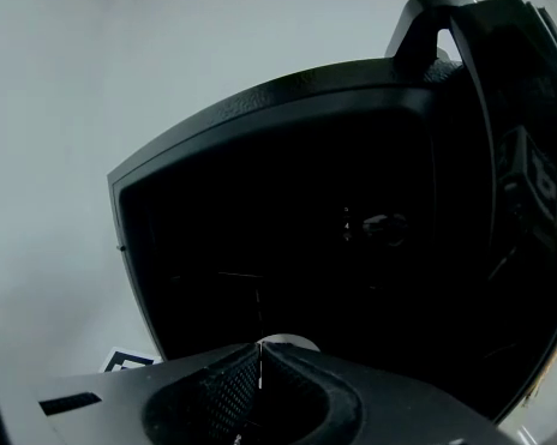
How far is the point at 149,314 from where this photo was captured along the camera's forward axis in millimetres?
215

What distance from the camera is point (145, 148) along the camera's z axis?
6.53 inches

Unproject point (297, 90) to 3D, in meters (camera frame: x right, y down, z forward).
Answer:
(0.013, -0.084, 0.106)

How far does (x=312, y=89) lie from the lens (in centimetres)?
10.2

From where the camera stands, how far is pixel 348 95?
0.096 m

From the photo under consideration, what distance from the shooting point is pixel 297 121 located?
0.366ft

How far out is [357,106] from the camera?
0.315ft

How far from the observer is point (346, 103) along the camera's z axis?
0.098 meters

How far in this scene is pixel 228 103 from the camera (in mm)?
124

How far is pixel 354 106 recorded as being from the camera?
0.316 feet
